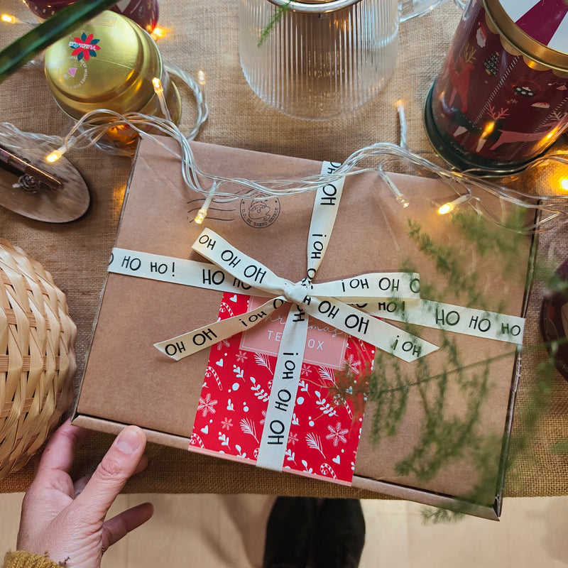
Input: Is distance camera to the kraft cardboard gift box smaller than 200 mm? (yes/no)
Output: no
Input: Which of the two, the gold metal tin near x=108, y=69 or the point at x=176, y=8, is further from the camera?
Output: point at x=176, y=8
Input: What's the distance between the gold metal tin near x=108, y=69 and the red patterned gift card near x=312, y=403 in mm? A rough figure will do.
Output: 289
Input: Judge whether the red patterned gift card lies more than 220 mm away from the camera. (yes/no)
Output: yes
